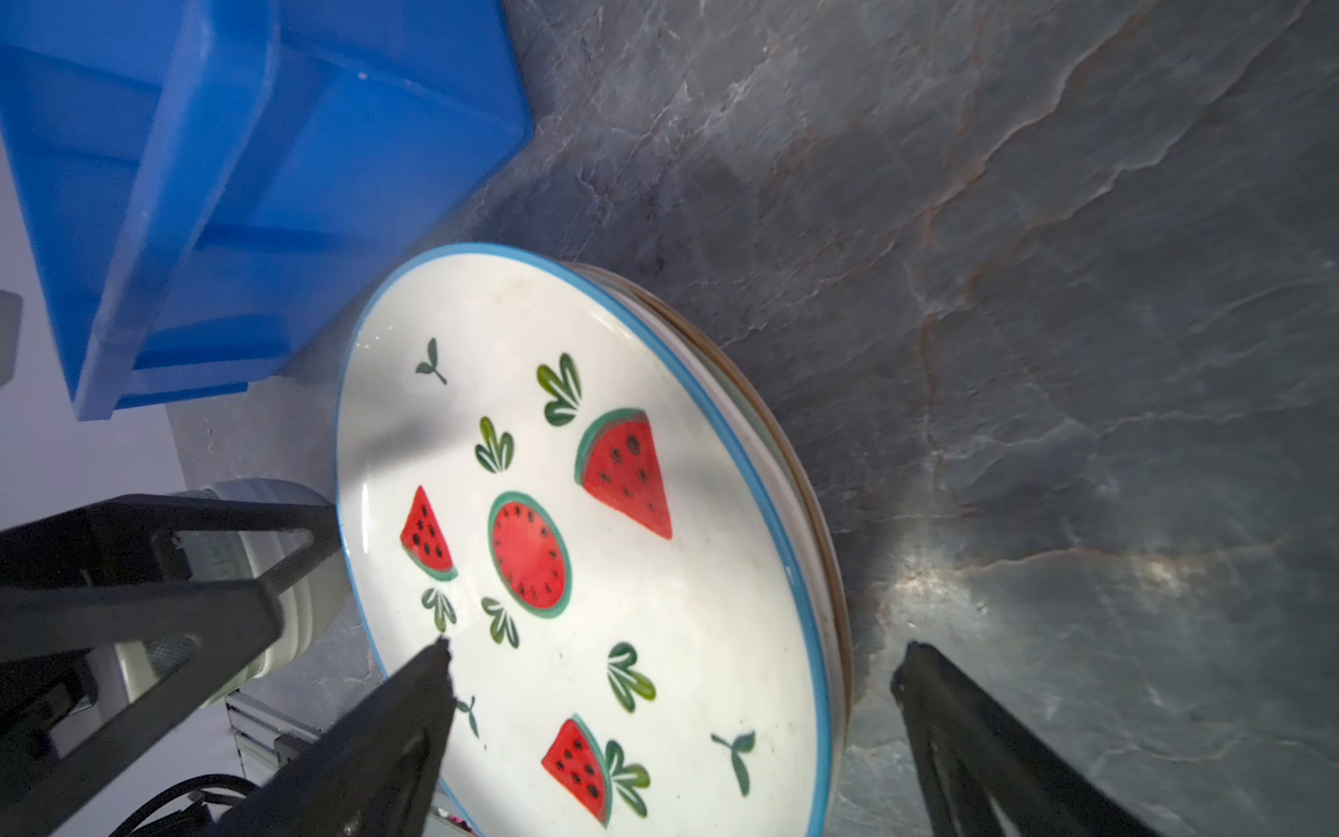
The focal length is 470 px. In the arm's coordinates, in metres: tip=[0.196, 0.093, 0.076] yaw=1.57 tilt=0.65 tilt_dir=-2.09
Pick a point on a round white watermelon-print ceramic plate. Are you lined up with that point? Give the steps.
Round white watermelon-print ceramic plate: pixel (560, 521)
Going straight down, the gripper lands at: (736, 600)
Error right in the picture ≈ -0.071 m
Error up in the picture ≈ 0.001 m
Picture right, in the arm's axes = (cos(yaw), sin(yaw)) = (cos(1.57), sin(1.57)) = (0.001, 1.000)
Picture up, in the arm's axes = (-sin(yaw), cos(yaw)) = (-1.000, 0.001)
Move = error right × picture right + error up × picture up = -0.071 × (0.001, 1.000) + 0.001 × (-1.000, 0.001) = (-0.001, -0.071) m
Target = tip + move = (0.196, 0.093) + (-0.001, -0.071) = (0.195, 0.022) m
Distance to move = √((-0.001)² + (-0.071)²) = 0.071 m
Lined up (within 0.02 m)? 0.071 ≥ 0.02, so no
